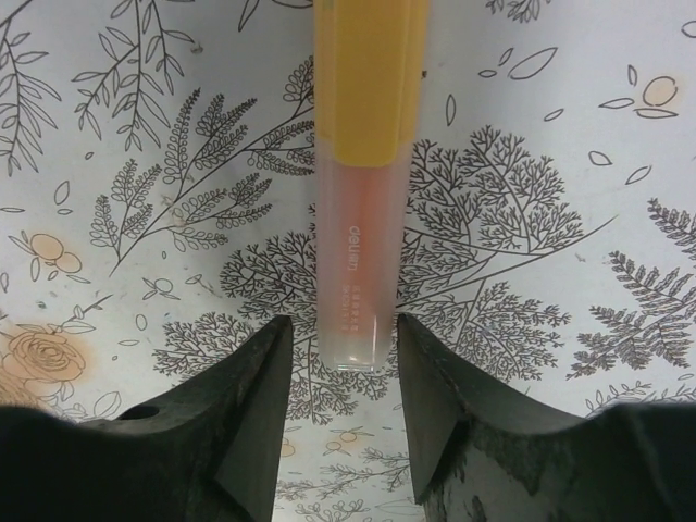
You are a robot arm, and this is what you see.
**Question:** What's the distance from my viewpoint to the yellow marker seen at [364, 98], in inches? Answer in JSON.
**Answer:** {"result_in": 3.9}

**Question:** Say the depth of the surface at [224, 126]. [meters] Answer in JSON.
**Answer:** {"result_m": 0.121}

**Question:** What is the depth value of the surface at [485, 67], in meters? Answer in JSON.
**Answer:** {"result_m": 0.111}

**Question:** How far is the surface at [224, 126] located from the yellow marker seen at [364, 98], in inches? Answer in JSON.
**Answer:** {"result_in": 1.7}

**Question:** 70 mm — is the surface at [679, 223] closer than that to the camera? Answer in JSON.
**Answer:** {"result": false}

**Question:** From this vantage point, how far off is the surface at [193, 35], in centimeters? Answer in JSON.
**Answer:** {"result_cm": 10.9}

